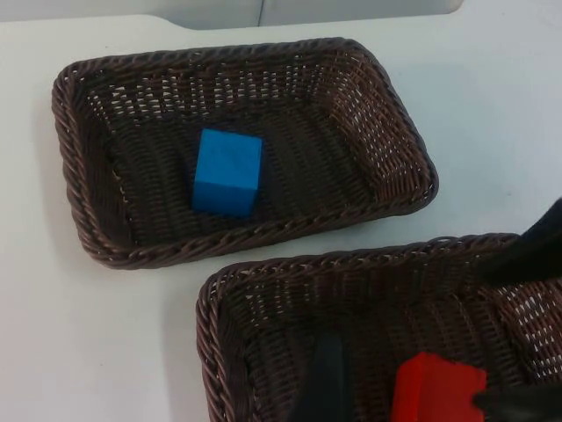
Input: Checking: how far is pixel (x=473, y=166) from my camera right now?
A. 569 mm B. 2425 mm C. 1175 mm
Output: A.
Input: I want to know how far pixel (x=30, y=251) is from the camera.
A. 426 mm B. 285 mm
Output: A.
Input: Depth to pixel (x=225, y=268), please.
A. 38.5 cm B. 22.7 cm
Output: A.
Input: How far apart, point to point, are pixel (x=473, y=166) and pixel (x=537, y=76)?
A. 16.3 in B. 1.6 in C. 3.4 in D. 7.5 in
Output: D.
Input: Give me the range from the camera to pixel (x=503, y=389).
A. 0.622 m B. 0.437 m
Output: B.
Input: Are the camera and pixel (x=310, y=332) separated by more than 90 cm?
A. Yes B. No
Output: B.
